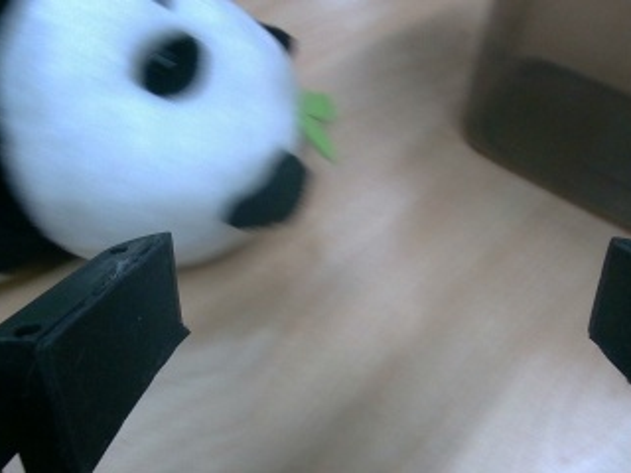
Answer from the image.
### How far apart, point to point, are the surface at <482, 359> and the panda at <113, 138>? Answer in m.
0.174

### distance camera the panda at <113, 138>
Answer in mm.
148

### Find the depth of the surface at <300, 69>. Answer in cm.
30.4

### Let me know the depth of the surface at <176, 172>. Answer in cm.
15.4

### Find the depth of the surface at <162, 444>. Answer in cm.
17.3

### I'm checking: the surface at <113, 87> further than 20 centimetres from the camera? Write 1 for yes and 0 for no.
0

